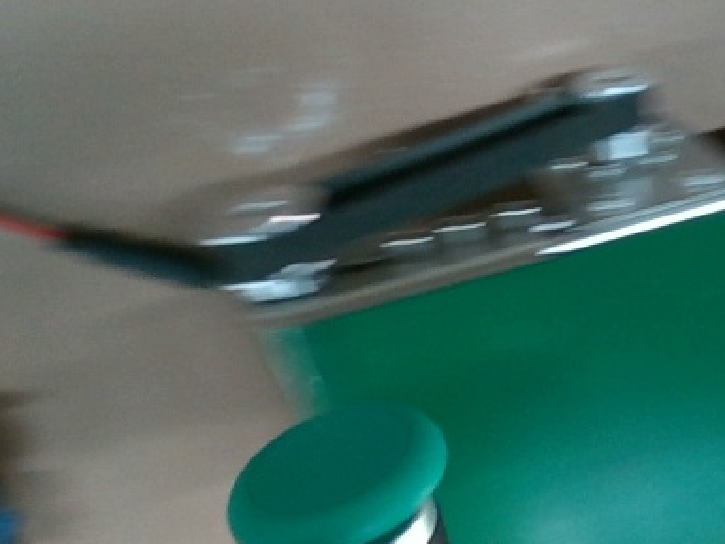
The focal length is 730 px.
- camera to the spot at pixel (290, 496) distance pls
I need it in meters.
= 0.118
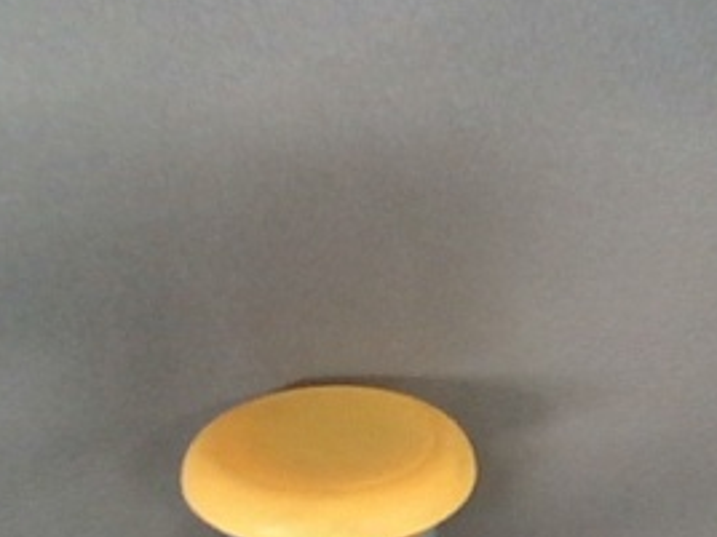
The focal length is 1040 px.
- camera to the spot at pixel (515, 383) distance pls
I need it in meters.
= 0.154
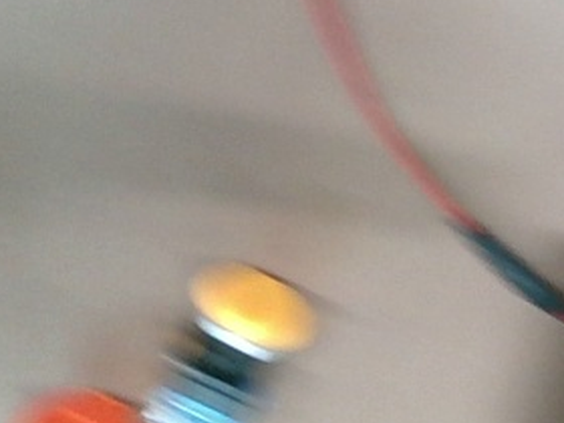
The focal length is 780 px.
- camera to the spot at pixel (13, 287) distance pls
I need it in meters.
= 0.375
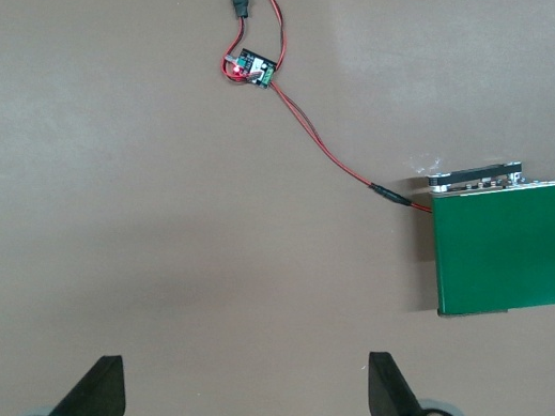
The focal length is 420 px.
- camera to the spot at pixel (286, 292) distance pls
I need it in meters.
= 0.590
